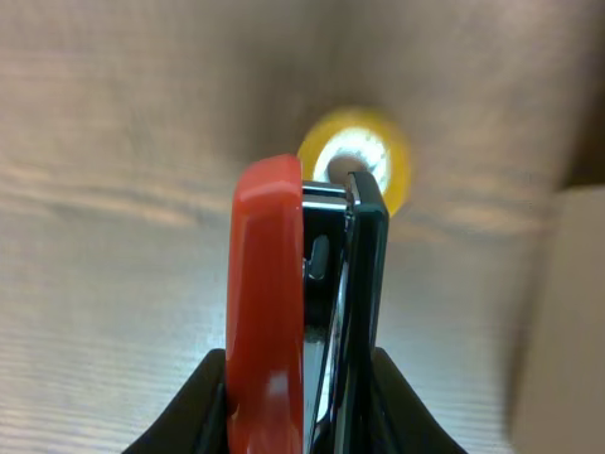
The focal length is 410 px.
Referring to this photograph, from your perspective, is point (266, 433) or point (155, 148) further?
point (155, 148)

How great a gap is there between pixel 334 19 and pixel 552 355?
0.200 meters

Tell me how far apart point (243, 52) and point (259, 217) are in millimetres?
158

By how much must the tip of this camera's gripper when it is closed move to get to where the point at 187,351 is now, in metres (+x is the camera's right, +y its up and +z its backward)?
(-0.057, -0.031, -0.118)

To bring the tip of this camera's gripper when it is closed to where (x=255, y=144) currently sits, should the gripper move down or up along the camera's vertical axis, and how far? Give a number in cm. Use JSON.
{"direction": "up", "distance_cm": 7.6}

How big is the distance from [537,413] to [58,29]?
0.314m

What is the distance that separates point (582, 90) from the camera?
0.671 feet

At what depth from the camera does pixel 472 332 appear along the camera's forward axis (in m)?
0.210

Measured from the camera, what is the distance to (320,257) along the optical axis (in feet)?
0.275

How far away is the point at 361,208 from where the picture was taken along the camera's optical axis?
80 mm

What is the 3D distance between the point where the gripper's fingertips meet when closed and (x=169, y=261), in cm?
13.4

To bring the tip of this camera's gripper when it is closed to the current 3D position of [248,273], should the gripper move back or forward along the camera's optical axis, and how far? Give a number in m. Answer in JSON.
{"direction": "back", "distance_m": 0.020}

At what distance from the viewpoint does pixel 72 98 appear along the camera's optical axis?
0.208 meters

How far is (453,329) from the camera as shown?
21.0 centimetres

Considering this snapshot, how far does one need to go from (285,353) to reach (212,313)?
0.477ft

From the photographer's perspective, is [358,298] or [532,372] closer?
[358,298]

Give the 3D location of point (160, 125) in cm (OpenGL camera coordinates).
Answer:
(-7.3, 5.2, -20.8)

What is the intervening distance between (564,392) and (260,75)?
0.221 m

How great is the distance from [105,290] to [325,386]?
0.169 metres

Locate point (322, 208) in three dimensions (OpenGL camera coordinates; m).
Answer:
(0.004, 0.004, -0.083)

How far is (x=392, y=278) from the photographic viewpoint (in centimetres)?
20.9

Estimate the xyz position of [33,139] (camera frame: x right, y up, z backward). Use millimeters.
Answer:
(-141, 46, -209)

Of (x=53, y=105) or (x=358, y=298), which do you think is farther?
(x=53, y=105)

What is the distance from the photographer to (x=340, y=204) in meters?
0.083

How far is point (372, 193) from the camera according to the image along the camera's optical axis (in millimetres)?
84
